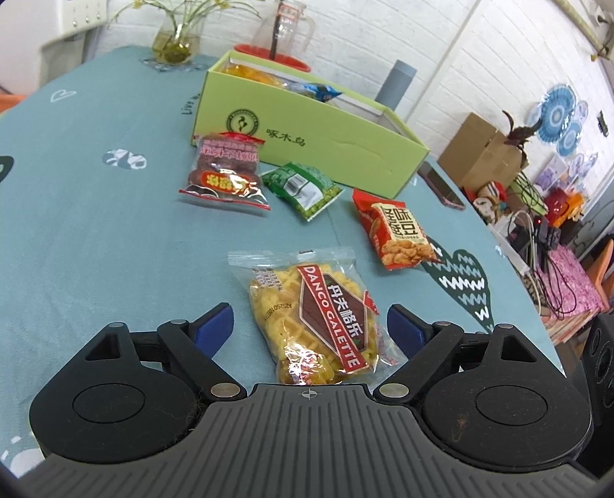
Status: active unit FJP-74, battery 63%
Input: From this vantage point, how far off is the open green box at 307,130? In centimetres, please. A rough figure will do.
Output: ~31 centimeters
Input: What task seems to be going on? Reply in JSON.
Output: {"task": "picking up snack packets from the table, probably to put them in the green box"}
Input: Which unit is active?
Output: Unit FJP-74
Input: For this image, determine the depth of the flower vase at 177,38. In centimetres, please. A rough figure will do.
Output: ~45 centimeters
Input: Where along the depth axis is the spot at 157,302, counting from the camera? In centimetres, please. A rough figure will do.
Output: ~16 centimeters
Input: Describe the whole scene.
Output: A black gripper reaches over a table with a blue-grey cloth decorated with hearts, close to a yellow and red snack packet. Three smaller packets lie beyond it, in front of an open green box that already holds some packets. Behind are a glass vase, a glass pitcher, a white brick wall and a cluttered area with a cardboard box and blue decorative plates.
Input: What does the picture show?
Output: A black gripper is poised around a snack packet on a table, with more packets and an open green box behind it.
